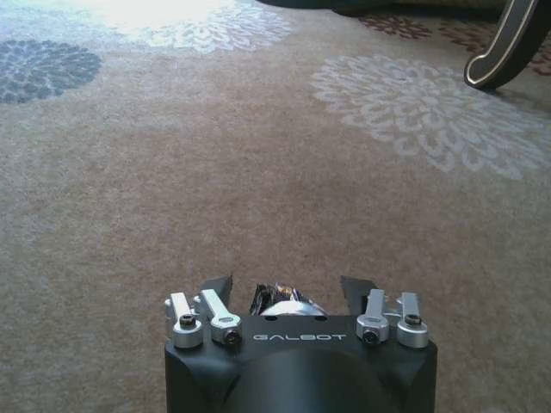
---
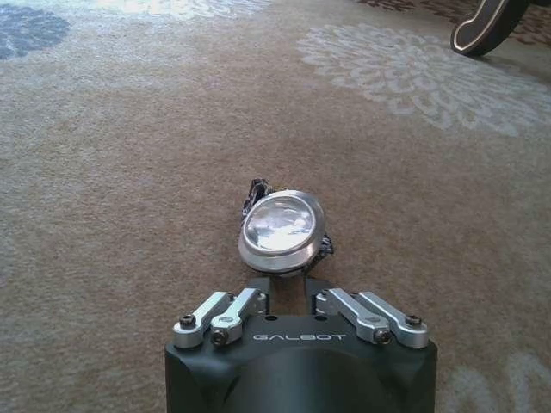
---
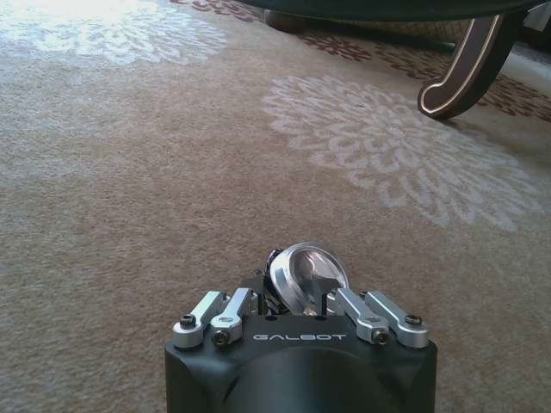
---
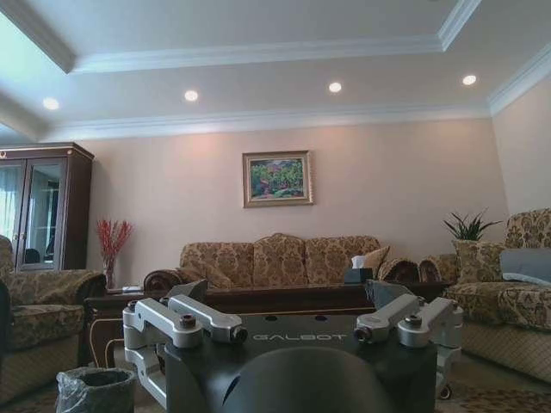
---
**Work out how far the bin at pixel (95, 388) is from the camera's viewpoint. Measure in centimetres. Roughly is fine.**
98 cm.

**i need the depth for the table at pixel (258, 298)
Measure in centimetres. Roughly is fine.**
151 cm.

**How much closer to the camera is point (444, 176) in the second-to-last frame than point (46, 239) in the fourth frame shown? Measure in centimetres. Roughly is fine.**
293 cm.

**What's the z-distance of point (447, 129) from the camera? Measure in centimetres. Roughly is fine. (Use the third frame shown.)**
61 cm.

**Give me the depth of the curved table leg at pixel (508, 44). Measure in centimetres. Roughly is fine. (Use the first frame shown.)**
60 cm.

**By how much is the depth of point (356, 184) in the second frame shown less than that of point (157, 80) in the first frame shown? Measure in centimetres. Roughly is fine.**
23 cm.

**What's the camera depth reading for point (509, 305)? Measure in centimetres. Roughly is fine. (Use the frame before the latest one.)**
30 cm.

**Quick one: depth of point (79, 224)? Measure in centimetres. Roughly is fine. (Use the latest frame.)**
359 cm.

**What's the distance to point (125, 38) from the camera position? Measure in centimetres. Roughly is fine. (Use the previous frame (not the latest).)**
58 cm.

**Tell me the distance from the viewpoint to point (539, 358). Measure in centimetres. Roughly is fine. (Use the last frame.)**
150 cm.

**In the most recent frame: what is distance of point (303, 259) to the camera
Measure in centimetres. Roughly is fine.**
334 cm.

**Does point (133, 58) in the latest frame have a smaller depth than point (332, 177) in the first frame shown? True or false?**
False.

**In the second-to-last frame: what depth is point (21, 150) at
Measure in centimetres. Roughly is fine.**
31 cm.

